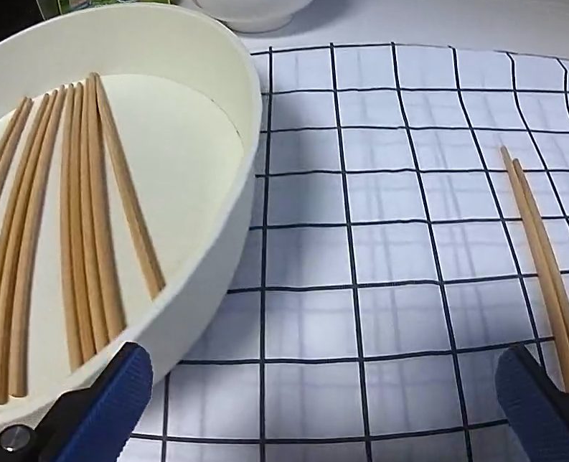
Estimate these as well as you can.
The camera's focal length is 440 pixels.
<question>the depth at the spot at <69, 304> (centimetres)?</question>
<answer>Maybe 19.8 centimetres.</answer>
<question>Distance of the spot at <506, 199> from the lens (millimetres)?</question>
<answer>The camera is 247 millimetres from the spot at <506, 199>.</answer>
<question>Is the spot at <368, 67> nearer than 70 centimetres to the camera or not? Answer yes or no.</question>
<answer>Yes.</answer>
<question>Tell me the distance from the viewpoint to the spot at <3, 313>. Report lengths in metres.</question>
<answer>The spot at <3, 313> sits about 0.196 metres away.</answer>
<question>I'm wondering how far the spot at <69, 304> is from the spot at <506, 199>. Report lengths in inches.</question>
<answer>That's roughly 10.0 inches.</answer>
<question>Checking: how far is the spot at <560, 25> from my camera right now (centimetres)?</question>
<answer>About 37.7 centimetres.</answer>
